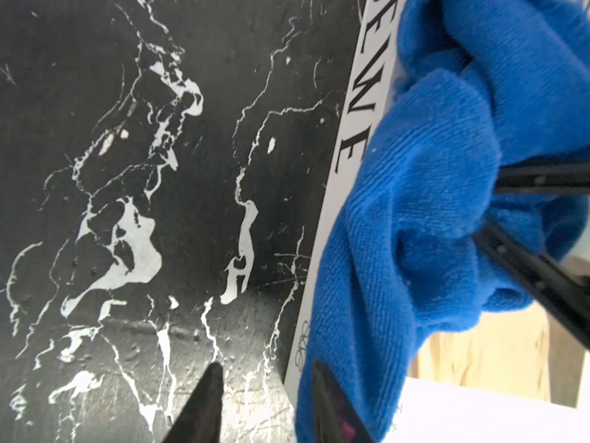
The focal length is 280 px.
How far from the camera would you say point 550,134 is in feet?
0.338

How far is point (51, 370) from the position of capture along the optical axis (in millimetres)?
119

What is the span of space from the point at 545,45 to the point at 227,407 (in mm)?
190

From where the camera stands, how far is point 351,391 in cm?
8.8

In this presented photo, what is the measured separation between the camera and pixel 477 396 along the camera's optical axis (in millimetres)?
137

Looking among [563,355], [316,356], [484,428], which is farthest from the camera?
[563,355]

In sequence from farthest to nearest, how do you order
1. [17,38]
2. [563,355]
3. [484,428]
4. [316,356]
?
[563,355] → [484,428] → [17,38] → [316,356]

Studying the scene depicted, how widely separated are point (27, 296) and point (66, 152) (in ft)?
0.208

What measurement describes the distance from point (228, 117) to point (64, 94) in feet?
0.247

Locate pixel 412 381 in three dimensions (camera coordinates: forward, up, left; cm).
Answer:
(12.6, -6.4, -5.0)

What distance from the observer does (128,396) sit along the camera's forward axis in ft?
0.424

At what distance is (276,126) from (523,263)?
118 millimetres

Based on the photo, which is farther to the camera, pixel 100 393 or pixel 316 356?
pixel 100 393

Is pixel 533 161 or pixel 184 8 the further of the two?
pixel 184 8

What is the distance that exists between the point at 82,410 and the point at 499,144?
8.00 inches

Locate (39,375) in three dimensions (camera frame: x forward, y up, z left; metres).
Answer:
(0.117, -0.065, 0.116)

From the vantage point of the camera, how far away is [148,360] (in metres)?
0.132

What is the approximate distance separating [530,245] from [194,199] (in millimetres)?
141

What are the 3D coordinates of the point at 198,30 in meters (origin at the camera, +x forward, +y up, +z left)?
(0.138, 0.091, 0.050)

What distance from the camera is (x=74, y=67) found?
121mm

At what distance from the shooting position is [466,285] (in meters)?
0.103

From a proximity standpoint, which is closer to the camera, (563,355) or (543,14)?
(543,14)

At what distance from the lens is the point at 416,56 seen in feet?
0.369
